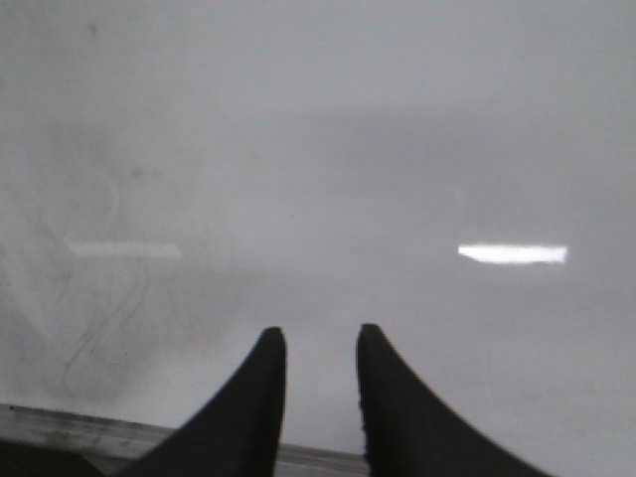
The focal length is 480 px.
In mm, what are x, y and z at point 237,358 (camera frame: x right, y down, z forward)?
(-44, 67, 253)

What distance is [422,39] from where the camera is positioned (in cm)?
22.0

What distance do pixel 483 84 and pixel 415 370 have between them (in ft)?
0.443

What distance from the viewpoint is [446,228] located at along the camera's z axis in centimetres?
22.5

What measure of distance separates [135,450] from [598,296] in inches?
9.49

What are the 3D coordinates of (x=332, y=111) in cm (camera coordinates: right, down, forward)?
(0.5, -5.6, 23.2)

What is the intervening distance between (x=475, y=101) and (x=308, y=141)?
7.8 centimetres

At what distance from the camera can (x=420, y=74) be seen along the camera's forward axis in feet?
0.727

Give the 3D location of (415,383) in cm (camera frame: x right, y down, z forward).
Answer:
(1.8, 2.9, 9.1)

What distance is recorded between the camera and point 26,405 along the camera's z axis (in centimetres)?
27.8

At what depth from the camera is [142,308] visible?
26.2cm

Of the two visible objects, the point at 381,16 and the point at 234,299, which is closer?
the point at 381,16

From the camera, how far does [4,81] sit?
269mm

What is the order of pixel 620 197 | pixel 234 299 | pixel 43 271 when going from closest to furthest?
pixel 620 197 → pixel 234 299 → pixel 43 271

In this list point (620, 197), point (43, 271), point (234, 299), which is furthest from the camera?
point (43, 271)

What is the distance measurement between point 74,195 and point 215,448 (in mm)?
235

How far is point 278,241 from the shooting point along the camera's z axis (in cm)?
24.4

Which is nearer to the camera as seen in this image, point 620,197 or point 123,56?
point 620,197

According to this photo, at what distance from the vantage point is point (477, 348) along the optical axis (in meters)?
0.227

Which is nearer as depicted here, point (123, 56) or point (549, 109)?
point (549, 109)

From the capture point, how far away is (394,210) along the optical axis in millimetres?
230

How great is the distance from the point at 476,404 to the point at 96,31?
26.6 cm

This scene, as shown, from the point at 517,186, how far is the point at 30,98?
25.5 cm
